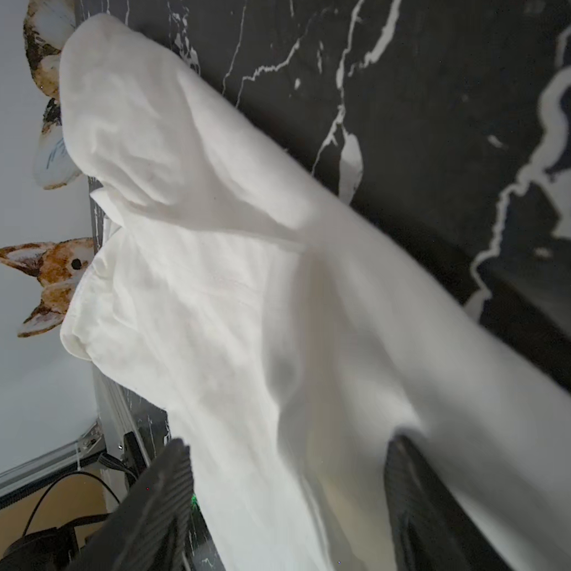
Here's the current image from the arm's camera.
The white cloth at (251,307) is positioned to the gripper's left.
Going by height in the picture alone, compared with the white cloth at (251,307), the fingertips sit lower.
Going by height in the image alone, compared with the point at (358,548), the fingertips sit higher.
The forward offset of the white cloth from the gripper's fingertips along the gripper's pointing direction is 4.2 centimeters.
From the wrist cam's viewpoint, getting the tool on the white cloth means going up.
